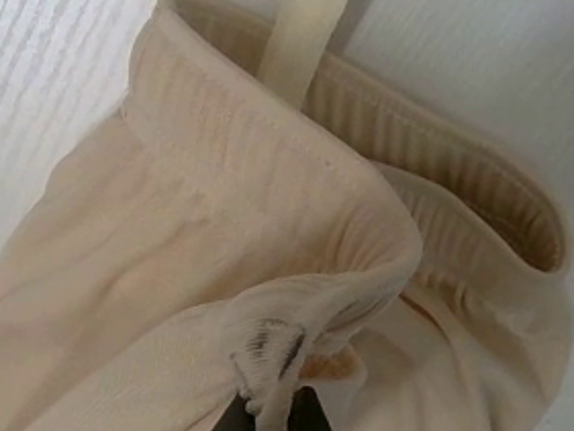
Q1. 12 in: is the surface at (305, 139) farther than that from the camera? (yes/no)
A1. no

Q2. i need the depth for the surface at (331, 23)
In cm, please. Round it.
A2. 23 cm

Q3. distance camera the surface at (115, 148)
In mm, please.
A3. 240 mm

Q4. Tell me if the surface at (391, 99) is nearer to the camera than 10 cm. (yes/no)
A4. no

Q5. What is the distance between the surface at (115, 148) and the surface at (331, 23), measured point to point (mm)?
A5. 72 mm

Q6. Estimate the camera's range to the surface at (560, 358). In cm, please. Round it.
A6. 27 cm

